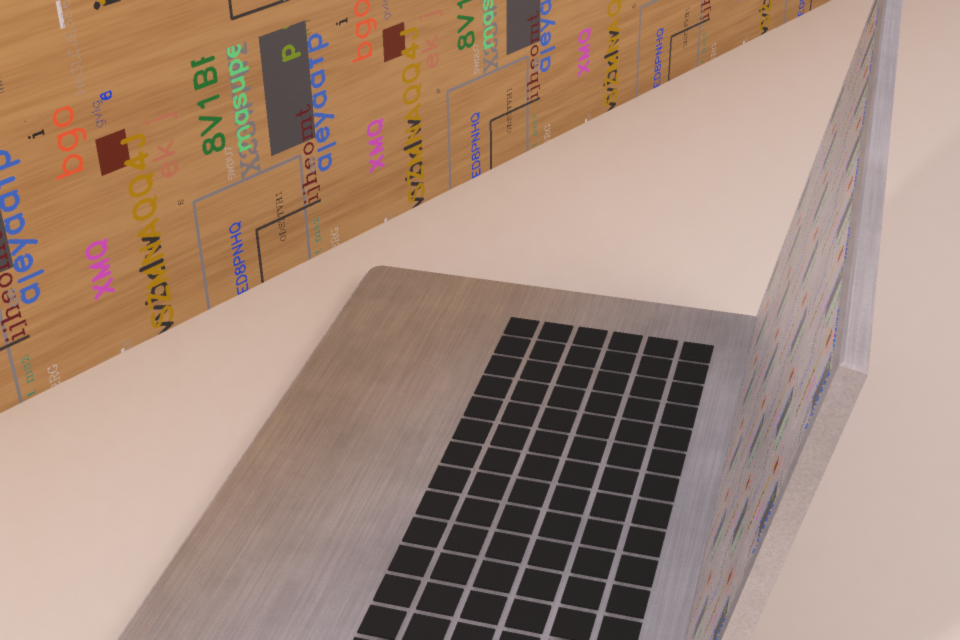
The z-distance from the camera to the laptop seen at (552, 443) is 67 centimetres.
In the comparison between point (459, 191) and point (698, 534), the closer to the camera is point (698, 534).
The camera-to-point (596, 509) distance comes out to 63 centimetres.
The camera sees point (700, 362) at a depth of 73 centimetres.
